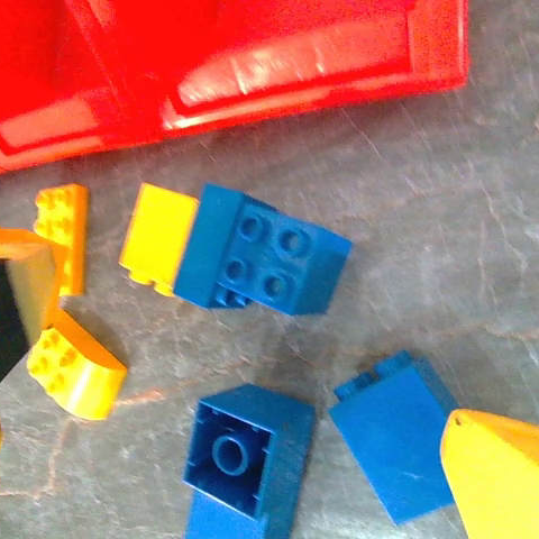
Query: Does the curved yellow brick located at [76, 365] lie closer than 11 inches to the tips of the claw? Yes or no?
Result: yes
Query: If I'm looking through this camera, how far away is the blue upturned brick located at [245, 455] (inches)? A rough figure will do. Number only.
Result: 6
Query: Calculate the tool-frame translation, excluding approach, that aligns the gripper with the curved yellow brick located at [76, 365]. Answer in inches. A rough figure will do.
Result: left: 3 and down: 3
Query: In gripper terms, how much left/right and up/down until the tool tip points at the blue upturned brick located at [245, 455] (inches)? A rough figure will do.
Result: right: 0 and down: 2
